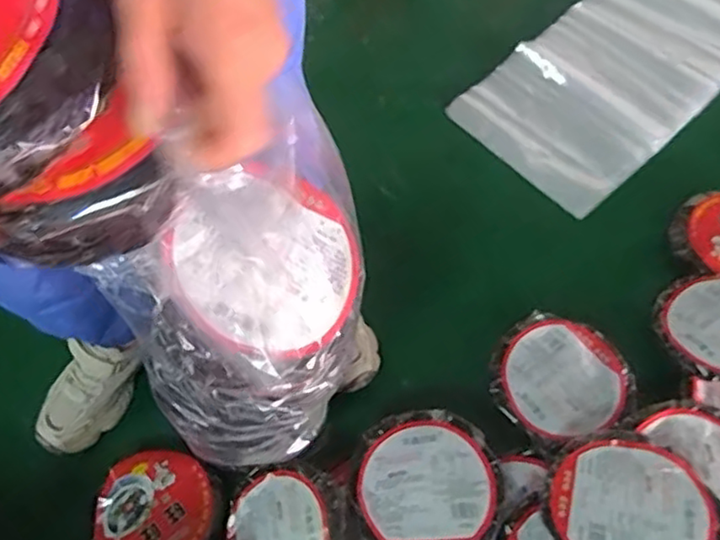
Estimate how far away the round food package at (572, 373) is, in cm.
85.3
